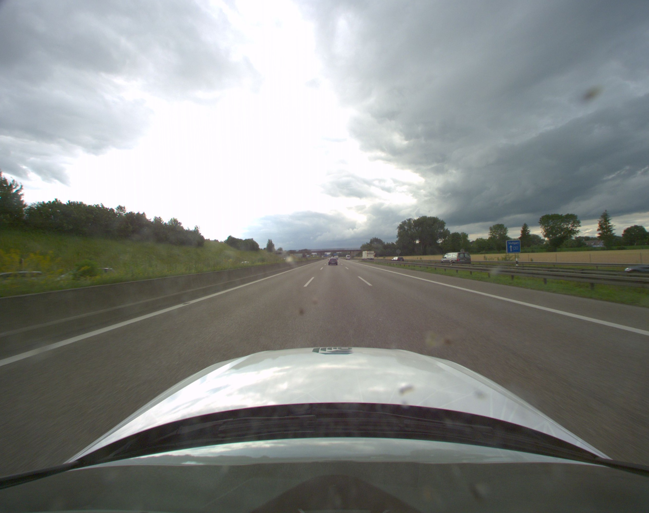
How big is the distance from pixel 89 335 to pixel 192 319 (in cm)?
190

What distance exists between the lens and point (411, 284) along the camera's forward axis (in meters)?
12.9

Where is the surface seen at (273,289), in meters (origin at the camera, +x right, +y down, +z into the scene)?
(-2.82, 1.70, 12.23)

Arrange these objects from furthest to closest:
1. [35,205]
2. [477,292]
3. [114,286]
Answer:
[35,205], [477,292], [114,286]

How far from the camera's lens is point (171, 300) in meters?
8.56

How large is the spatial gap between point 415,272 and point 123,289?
20719 millimetres

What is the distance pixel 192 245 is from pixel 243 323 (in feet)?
251

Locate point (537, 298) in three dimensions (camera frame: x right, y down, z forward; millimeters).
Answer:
(7180, 1488, 8375)

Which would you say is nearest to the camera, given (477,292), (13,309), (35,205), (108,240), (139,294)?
(13,309)

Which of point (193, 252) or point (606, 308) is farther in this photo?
point (193, 252)

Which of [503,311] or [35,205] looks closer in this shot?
[503,311]

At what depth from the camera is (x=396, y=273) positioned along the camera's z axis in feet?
70.6

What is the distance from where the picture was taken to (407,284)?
12951mm

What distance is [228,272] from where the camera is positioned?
13.7 metres

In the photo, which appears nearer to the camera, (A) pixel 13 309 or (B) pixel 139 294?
(A) pixel 13 309

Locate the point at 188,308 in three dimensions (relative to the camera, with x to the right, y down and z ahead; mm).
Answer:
(-4493, 1682, 7741)

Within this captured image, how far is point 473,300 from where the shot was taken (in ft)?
27.1

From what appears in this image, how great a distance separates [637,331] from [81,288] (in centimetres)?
1212

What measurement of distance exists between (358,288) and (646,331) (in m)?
8.40

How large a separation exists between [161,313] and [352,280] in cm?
1091

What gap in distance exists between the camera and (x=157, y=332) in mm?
5233

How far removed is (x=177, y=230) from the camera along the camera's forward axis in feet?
210

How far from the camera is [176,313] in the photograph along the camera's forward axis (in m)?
7.11
